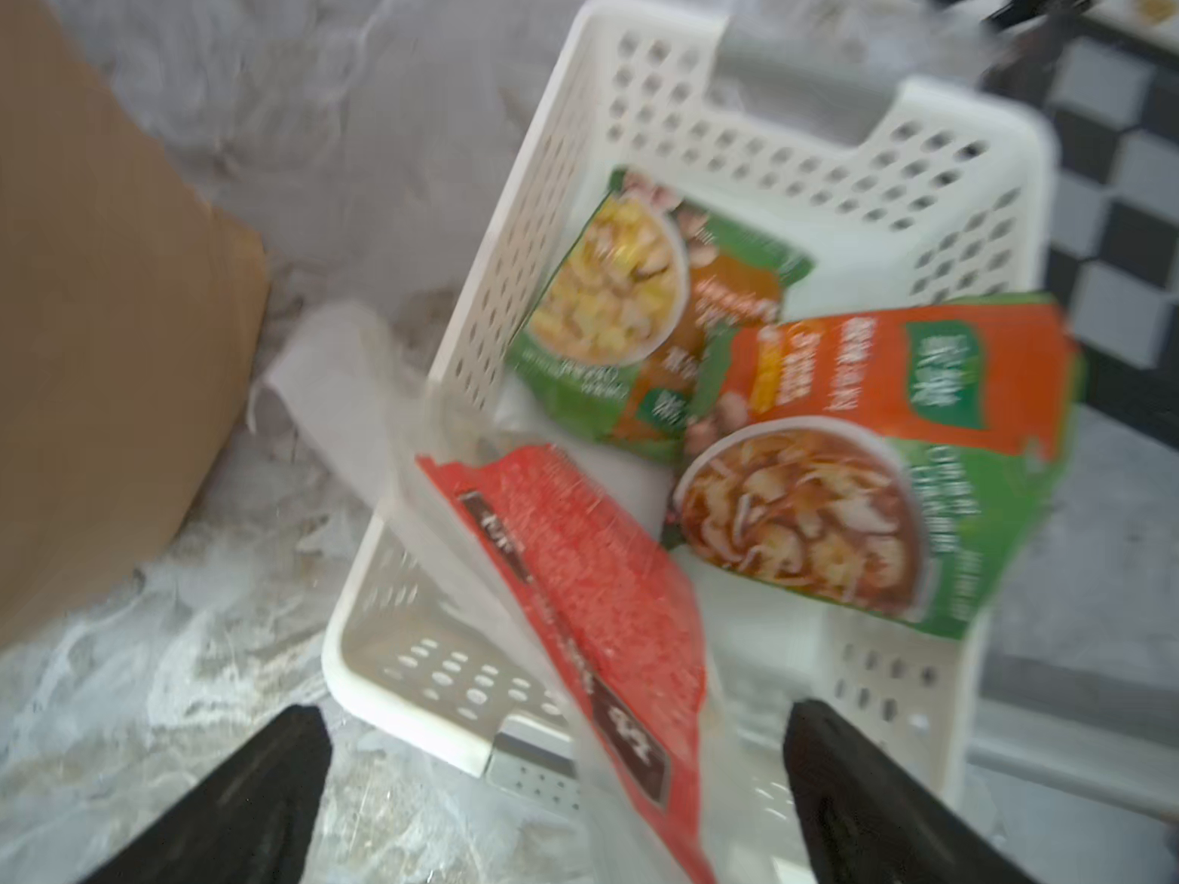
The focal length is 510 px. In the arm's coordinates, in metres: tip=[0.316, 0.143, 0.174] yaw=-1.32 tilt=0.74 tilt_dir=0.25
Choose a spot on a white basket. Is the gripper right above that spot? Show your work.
White basket: pixel (705, 116)
Where the gripper would land: (561, 648)
Offset right in the picture ≈ 0.072 m
Offset up in the picture ≈ 0.243 m
Picture right, in the arm's axes = (cos(yaw), sin(yaw)) = (cos(-1.32), sin(-1.32)) = (0.248, -0.969)
Picture up, in the arm's axes = (-sin(yaw), cos(yaw)) = (0.969, 0.248)
Move = offset right × picture right + offset up × picture up = 0.072 × (0.248, -0.969) + 0.243 × (0.969, 0.248) = (0.253, -0.010) m
Target = tip + move = (0.316, 0.143) + (0.253, -0.010) = (0.569, 0.133) m
Distance to move = √(0.253² + (-0.010)²) = 0.253 m
Lined up (within 0.02 m)? 0.253 ≥ 0.02, so no
